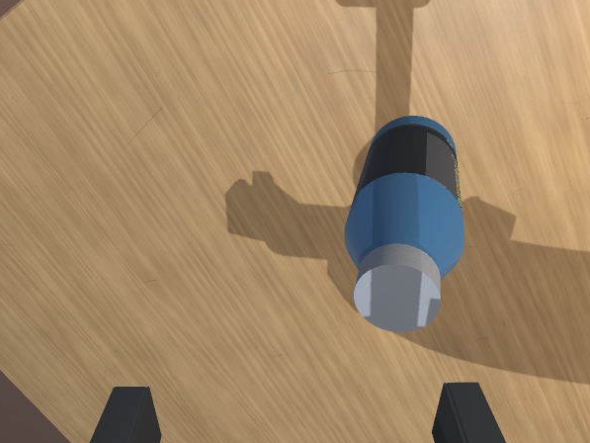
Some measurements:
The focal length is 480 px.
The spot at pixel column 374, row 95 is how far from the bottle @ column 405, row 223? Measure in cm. 11.3 cm
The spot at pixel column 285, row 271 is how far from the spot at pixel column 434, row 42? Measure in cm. 17.9 cm
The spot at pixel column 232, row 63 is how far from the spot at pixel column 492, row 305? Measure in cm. 22.4 cm
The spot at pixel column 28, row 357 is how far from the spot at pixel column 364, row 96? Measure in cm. 41.6 cm
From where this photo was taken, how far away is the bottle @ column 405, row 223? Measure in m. 0.179 m
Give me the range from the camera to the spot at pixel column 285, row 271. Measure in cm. 34.3 cm
